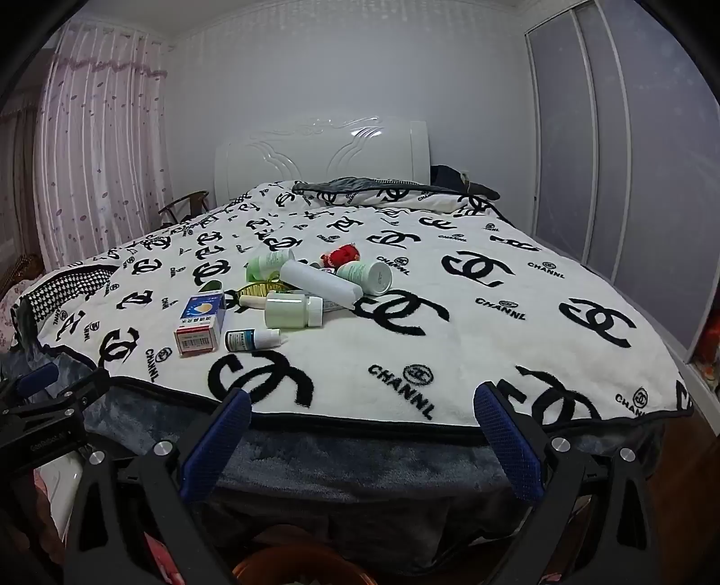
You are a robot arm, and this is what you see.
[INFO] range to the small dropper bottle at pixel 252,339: 28.0 cm
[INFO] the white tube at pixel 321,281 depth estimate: 32.8 cm
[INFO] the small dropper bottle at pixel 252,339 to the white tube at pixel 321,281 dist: 10.8 cm
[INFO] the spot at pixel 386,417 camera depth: 19.9 cm
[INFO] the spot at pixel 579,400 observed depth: 19.1 cm
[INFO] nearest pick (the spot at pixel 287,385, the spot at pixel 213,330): the spot at pixel 287,385
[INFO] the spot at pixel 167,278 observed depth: 52.8 cm
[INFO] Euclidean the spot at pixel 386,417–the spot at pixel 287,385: 9.2 cm
